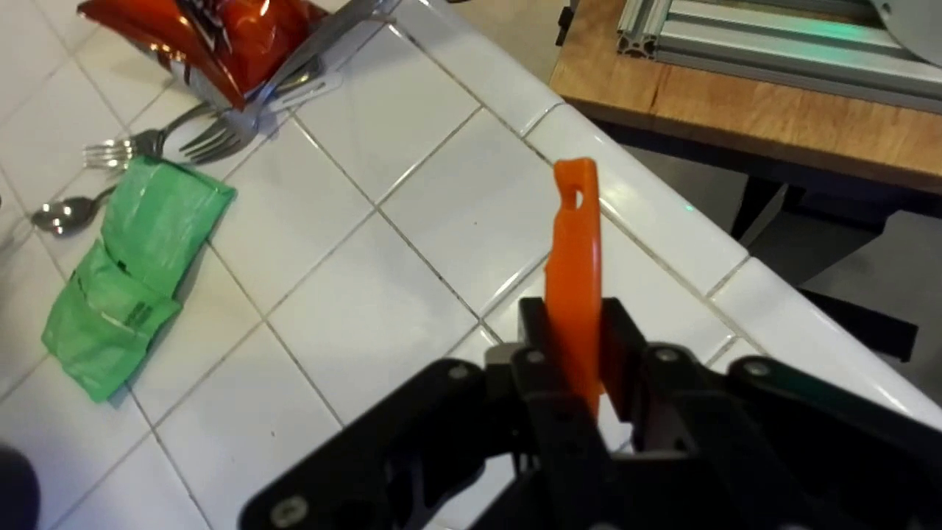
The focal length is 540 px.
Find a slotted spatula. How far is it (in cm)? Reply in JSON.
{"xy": [576, 250], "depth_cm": 16.0}
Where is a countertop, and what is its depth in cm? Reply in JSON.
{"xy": [331, 316], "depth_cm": 37.5}
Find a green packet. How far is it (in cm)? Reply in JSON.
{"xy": [140, 272], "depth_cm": 39.9}
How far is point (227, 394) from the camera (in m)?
0.380
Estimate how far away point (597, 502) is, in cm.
7.5
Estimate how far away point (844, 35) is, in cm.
43.8
